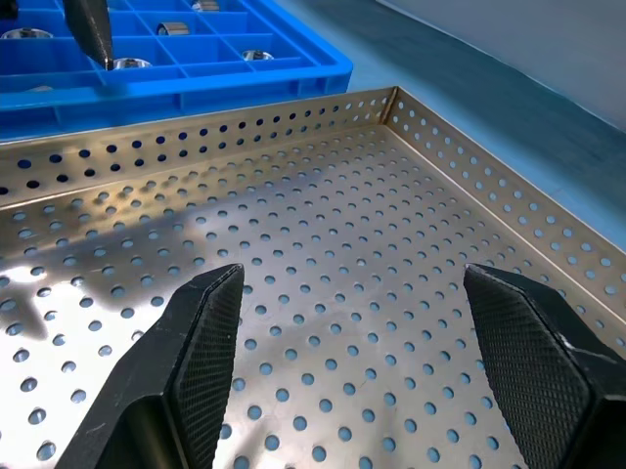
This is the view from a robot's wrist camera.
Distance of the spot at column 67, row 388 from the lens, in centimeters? Depth: 16.2 cm.
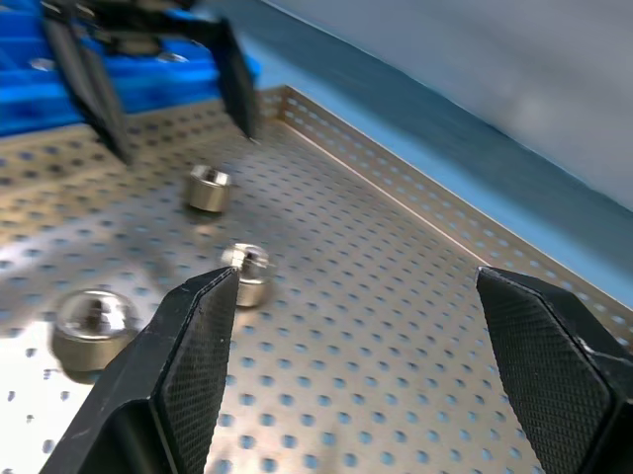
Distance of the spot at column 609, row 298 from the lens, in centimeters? Depth: 32.2 cm.
